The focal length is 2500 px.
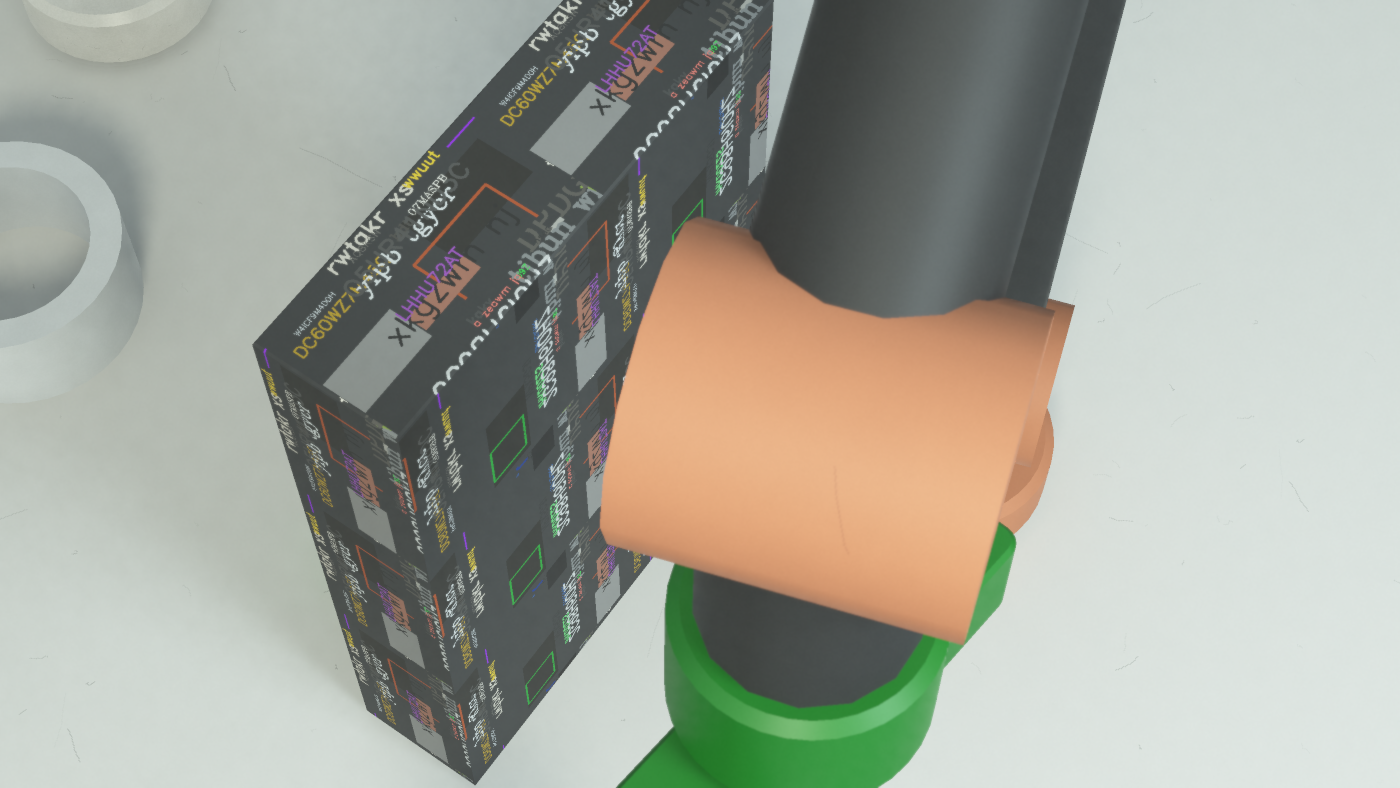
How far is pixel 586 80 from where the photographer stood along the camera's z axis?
78.4cm

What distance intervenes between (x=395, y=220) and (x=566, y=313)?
6.5 cm

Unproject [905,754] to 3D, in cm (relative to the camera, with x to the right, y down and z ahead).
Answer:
(4.5, 7.9, 55.0)

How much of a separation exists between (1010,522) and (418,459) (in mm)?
350

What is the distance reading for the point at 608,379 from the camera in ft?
2.830

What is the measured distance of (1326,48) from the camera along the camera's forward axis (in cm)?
116.4

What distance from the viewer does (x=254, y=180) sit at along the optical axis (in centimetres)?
112.7

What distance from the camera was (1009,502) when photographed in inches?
39.97

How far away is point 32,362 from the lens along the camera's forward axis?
104.6cm

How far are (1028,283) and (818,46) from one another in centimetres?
45.2

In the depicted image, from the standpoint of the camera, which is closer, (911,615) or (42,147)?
(911,615)

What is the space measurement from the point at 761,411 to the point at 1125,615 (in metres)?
0.611

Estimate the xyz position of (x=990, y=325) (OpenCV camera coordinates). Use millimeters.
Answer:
(53, -12, 455)

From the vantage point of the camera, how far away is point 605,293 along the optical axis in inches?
31.99

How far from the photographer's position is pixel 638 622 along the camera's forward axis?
1.027 meters

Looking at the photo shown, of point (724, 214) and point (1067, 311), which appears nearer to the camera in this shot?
point (724, 214)

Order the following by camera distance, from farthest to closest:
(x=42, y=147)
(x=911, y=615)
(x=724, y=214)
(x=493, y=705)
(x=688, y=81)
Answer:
1. (x=42, y=147)
2. (x=493, y=705)
3. (x=724, y=214)
4. (x=688, y=81)
5. (x=911, y=615)

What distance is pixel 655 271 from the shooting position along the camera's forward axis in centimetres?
84.4

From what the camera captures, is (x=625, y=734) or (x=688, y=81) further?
(x=625, y=734)

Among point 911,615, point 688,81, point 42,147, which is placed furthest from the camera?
point 42,147

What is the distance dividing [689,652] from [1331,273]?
2.136 ft

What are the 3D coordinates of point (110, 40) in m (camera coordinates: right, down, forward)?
(-0.268, -0.161, 1.137)

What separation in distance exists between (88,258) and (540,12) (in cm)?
25.0
